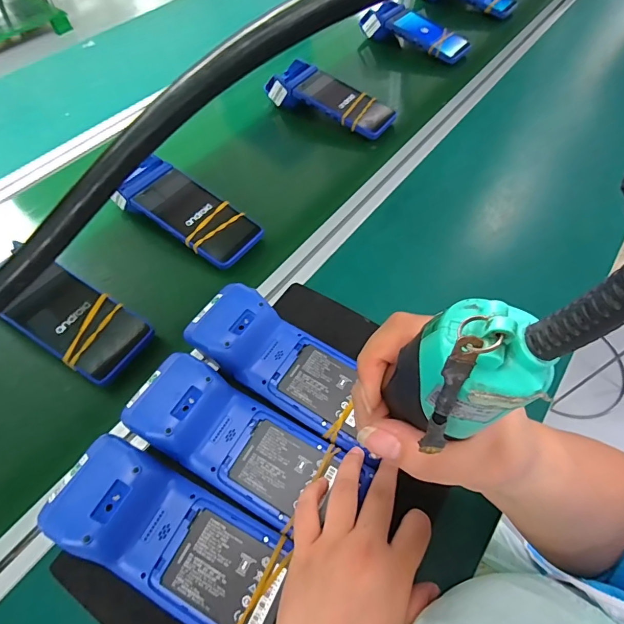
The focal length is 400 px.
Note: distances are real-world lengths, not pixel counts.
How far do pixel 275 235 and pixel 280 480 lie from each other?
1.839 feet

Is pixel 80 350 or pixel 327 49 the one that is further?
pixel 327 49

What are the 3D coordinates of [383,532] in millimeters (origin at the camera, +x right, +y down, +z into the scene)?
(52, 160, 295)

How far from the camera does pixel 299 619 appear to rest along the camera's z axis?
25.1 centimetres

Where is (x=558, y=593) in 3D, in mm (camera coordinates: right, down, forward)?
(154, 176, 253)

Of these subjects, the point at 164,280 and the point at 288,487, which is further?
the point at 164,280

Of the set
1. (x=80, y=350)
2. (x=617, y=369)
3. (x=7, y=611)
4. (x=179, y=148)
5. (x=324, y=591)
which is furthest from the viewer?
(x=617, y=369)

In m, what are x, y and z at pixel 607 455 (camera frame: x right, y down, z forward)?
(0.215, 0.104, 0.292)

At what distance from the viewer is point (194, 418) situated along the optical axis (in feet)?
1.170

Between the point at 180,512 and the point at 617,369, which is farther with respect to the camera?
the point at 617,369

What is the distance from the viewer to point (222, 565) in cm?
31.5

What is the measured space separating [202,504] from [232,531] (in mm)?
33

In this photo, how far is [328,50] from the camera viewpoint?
33.88 inches

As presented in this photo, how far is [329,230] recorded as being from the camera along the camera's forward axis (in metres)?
0.537

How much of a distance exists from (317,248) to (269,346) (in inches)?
6.65

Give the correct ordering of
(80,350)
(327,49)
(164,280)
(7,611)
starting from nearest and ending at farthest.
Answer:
1. (7,611)
2. (80,350)
3. (164,280)
4. (327,49)

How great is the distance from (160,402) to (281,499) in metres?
0.133

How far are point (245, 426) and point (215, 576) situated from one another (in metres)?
0.114

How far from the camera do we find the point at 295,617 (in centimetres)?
25.3

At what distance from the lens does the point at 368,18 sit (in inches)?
31.73

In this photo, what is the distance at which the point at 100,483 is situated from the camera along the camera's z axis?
0.323 metres

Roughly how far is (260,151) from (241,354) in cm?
50.5

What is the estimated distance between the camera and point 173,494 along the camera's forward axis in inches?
13.37
